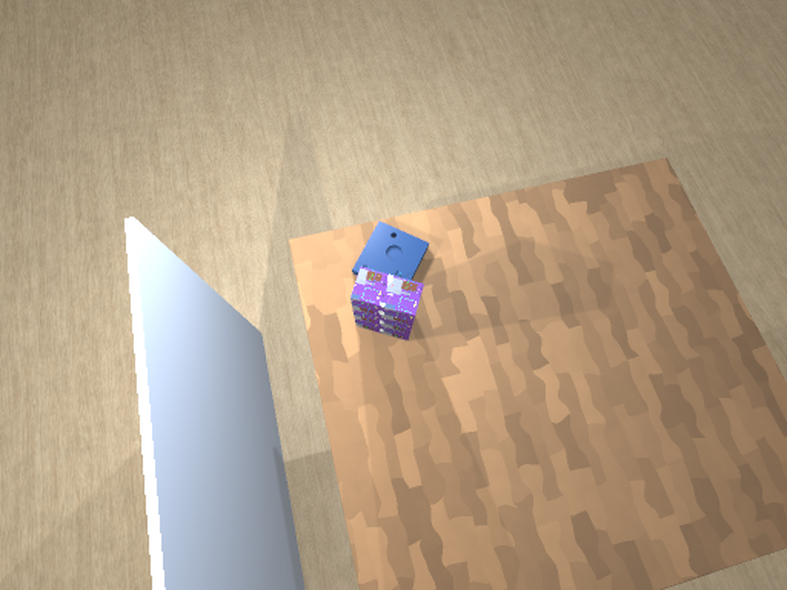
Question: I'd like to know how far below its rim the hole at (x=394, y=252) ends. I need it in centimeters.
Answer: ~0.8 cm

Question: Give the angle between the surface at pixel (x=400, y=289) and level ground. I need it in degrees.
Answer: ~0 degrees

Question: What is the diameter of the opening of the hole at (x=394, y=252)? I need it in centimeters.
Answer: ~4.6 cm

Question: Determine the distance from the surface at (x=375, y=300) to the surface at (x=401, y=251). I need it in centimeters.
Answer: ~31.5 cm

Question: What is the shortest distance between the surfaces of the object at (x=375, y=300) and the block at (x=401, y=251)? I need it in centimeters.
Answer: ~3.9 cm

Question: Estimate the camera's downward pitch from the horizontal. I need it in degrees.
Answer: ~71 degrees

